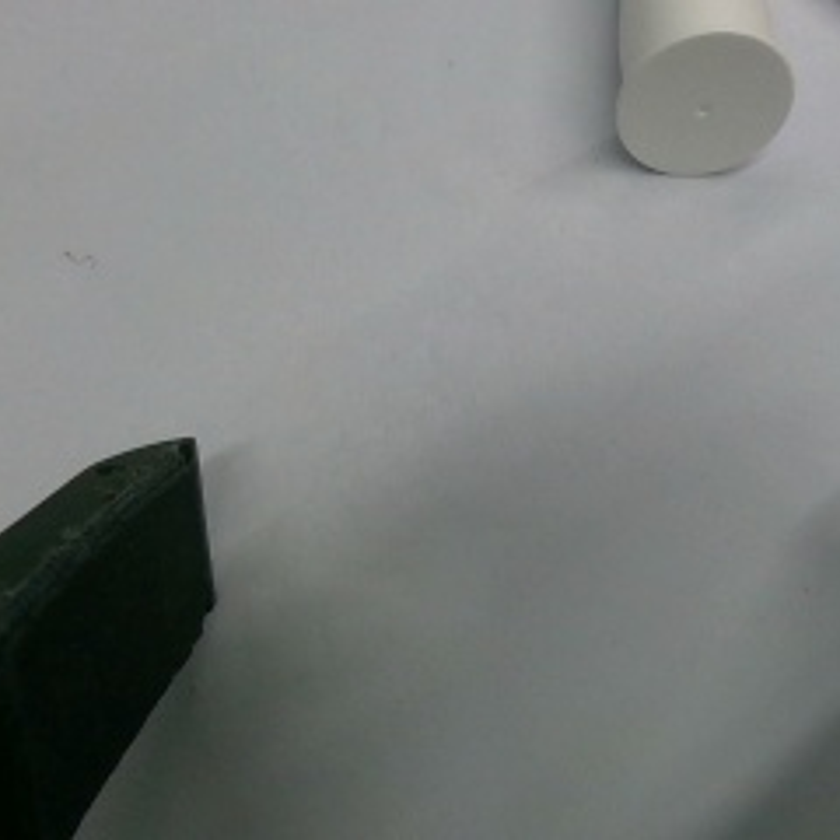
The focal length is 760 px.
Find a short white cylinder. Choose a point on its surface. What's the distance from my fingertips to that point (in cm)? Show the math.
Where the fingertips would meet: pixel (559, 463), depth ≈ 11.2 cm
Short white cylinder: pixel (708, 78), depth ≈ 11.3 cm
Ahead = object depth - fingertip depth = 11.3 - 11.2 = 0.1 cm
Right of the fingertips ≈ 2.3 cm
Down from the fingertips ≈ -5.8 cm
Total distance = sqrt(ahead^2 + right^2 + down^2) = sqrt(0.1^2 + 2.3^2 + (-5.8)^2) = 6.2 cm
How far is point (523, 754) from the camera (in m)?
0.089
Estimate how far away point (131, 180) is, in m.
0.131
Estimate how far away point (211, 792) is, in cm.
8.8
